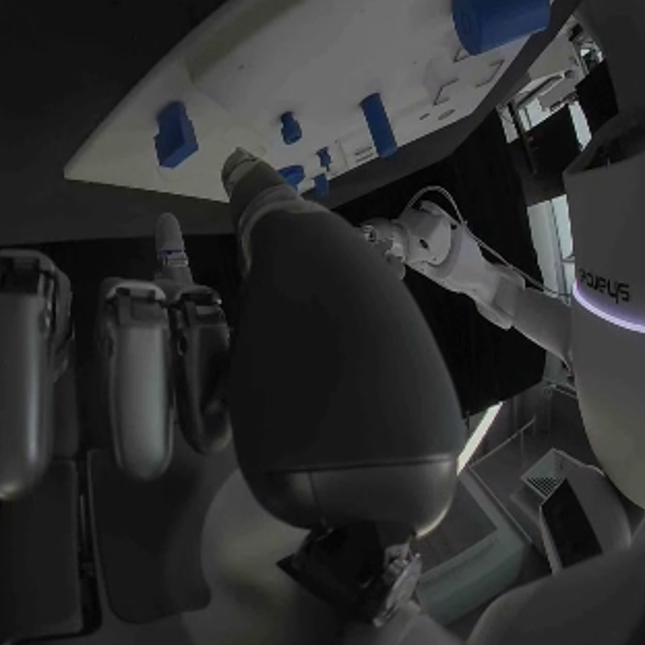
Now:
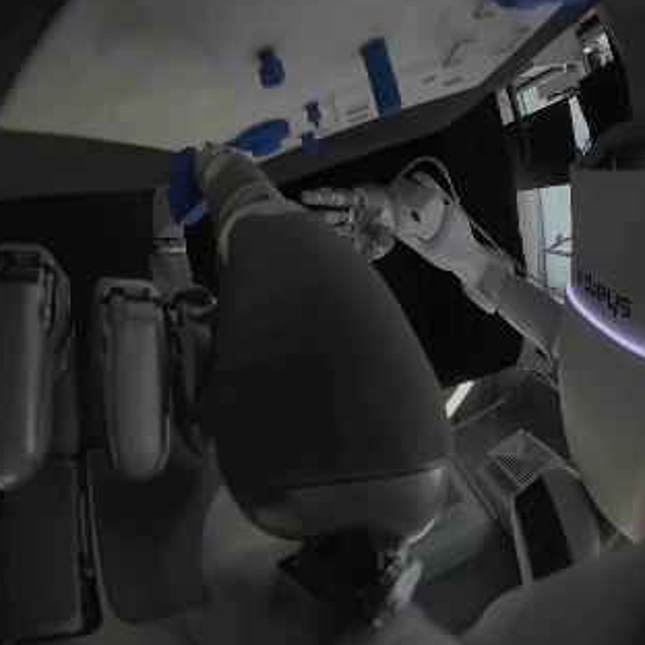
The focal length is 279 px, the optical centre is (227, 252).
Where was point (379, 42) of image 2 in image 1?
[375, 96]
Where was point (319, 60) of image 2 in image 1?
[327, 117]
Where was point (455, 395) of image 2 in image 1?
[483, 421]
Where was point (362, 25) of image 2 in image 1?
[361, 84]
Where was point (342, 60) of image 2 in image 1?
[346, 114]
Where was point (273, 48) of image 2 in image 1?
[292, 112]
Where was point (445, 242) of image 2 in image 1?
[455, 265]
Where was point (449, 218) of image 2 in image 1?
[457, 241]
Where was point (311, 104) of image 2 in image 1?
[322, 150]
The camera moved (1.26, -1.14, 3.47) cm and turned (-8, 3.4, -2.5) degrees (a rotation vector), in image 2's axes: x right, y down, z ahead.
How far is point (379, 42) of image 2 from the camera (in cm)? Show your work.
Match in image 1: (375, 96)
Lens distortion: too large to triangulate
Estimated depth ≈ 13.3 cm
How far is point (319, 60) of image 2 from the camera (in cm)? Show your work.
Match in image 1: (327, 117)
Lens distortion: too large to triangulate
Estimated depth ≈ 15.0 cm
